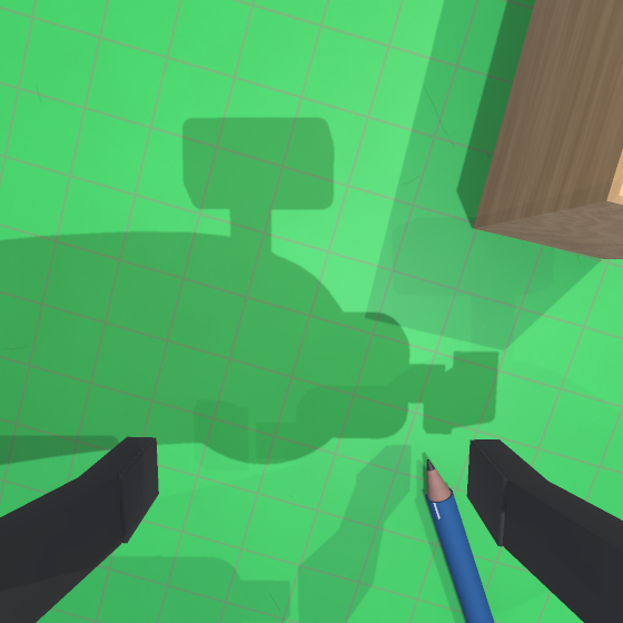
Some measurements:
The marker at (456, 549) — depth? Report lengths in inches.
6.8 in
Point (51, 155) — depth? Report lengths in inches.
6.7 in
Point (444, 15) — depth? Report lengths in inches.
6.3 in
Point (285, 83) — depth? Report lengths in inches.
6.5 in
Point (260, 88) — depth? Report lengths in inches.
6.5 in
Point (572, 284) — depth? Report lengths in inches.
6.7 in
distance camera point (101, 164)
Report lengths in inches.
6.7 in
How much distance lies between the marker at (456, 549) and point (285, 83), point to point? Report lengths in inches.
7.6 in
